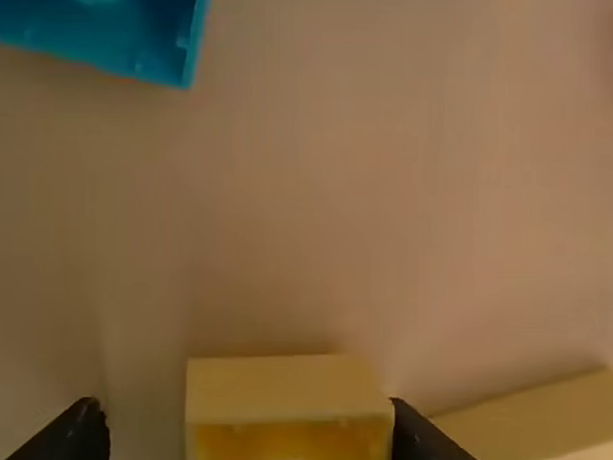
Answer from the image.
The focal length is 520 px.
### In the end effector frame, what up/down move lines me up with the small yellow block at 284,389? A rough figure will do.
Up: 1 centimeter.

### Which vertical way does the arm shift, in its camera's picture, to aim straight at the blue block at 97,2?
Up.

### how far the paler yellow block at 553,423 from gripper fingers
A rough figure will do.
About 6 centimeters.

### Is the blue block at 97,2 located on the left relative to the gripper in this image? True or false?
True.

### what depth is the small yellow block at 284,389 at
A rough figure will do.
About 9 centimeters.

